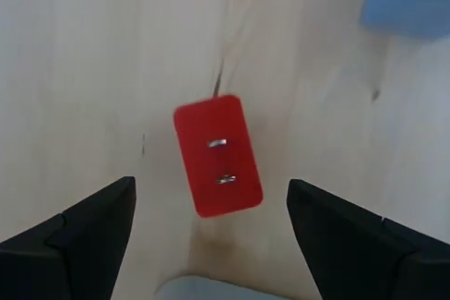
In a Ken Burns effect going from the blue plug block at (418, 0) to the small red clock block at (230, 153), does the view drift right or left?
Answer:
left
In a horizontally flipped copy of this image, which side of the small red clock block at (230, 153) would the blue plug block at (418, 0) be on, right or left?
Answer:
left
